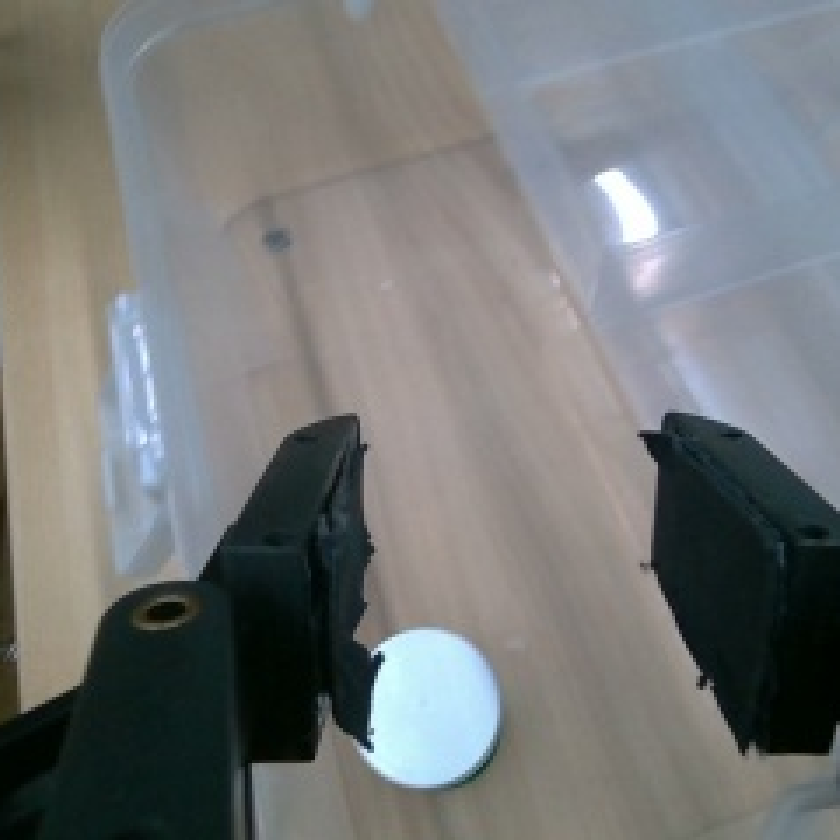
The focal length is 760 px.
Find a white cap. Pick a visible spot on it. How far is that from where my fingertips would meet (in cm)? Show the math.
Where the fingertips would meet: at (510, 464), depth ≈ 11.2 cm
White cap: at (439, 708), depth ≈ 20.0 cm
Forward = object depth - fingertip depth = 20.0 - 11.2 = 8.8 cm
Right of the fingertips ≈ -1.2 cm
Down from the fingertips ≈ 7.0 cm
Total distance = √(forward² + right² + down²) = √(8.8² + (-1.2)² + 7.0²) = 11.3 cm
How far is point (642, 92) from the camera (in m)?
0.385
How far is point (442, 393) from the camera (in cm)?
30.8
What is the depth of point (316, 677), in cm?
7.4
